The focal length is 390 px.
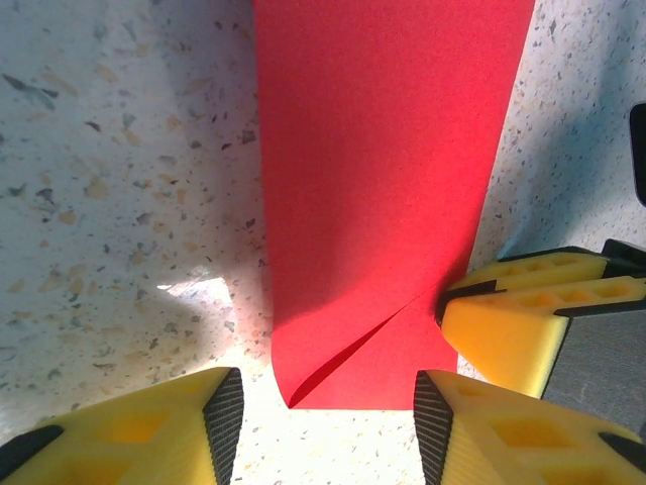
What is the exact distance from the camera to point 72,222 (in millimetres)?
70

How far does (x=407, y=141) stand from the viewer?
109 millimetres

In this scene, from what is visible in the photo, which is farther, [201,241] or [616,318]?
[616,318]

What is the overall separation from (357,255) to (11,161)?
81 millimetres

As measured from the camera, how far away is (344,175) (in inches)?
3.97

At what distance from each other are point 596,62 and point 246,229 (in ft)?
0.529

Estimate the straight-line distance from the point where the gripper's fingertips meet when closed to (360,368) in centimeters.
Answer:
5.1

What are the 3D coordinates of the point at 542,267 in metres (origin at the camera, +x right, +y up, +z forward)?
(0.089, -0.010, 0.158)

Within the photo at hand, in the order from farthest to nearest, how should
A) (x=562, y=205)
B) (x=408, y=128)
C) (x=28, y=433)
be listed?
(x=562, y=205), (x=408, y=128), (x=28, y=433)

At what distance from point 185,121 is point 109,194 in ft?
0.064

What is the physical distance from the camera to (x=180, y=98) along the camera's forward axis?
0.237 feet

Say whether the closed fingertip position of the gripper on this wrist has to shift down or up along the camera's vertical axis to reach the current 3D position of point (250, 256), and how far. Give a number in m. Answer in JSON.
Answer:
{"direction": "up", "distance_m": 0.031}

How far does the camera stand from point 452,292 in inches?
5.95

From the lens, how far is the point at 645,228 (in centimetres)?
30.7

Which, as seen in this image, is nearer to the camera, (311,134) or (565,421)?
(565,421)

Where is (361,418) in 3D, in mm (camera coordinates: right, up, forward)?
(16, -72, 159)

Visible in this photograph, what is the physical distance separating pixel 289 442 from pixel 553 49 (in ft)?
0.543

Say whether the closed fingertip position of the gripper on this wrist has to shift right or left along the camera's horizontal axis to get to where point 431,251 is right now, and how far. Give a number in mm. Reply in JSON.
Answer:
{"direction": "right", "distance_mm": 36}

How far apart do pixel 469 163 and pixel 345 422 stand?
0.351 ft

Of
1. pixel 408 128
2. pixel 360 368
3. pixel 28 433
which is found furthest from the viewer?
pixel 360 368

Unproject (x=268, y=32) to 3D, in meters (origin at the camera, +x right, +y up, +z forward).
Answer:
(-0.011, 0.041, 0.077)

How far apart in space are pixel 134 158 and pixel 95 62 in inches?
0.65

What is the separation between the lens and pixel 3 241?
6.5cm

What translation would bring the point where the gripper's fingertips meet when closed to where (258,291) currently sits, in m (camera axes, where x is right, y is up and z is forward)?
(-0.018, 0.021, 0.008)

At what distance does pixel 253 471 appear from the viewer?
13.0 centimetres

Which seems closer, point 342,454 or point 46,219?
point 46,219

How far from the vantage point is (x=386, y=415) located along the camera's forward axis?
17.0 centimetres
